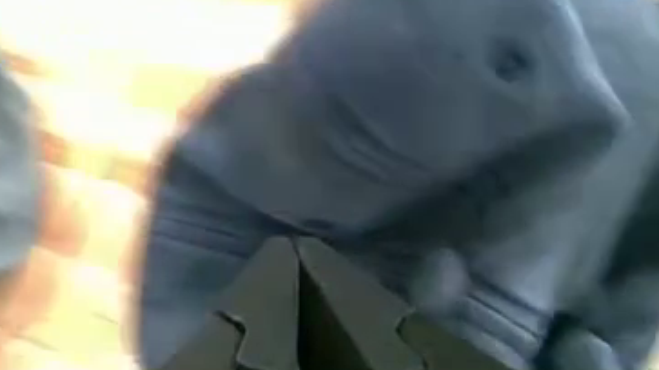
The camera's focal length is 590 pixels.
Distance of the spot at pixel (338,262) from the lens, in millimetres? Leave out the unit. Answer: 94
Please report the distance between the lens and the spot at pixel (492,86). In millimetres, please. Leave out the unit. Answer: 134
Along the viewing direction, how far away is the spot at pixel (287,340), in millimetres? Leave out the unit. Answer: 68
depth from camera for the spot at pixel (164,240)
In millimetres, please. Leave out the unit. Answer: 163
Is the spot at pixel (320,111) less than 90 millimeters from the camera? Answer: no
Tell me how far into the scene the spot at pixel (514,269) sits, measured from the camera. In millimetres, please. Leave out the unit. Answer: 146
